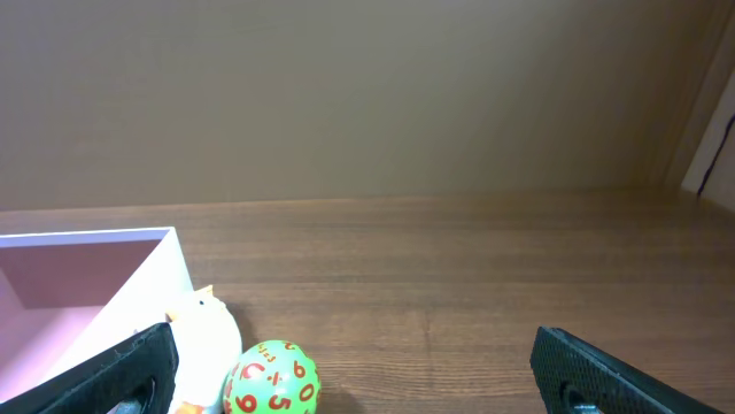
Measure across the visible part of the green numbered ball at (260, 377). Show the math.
Physical size ≈ 6.1 cm
Edge pixels: (226, 377), (318, 377)
Size in the image = 318 - 226 = 92 px
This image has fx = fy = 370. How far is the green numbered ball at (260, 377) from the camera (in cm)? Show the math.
Distance from the camera = focal length · physical size / size in the image = 370 · 6.1 / 92 = 24.5 cm
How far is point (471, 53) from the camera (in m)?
0.544
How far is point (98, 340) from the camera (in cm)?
24.9
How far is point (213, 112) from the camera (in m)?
0.579
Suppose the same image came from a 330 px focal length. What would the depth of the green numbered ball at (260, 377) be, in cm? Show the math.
Distance from the camera = focal length · physical size / size in the image = 330 · 6.1 / 92 = 21.9 cm
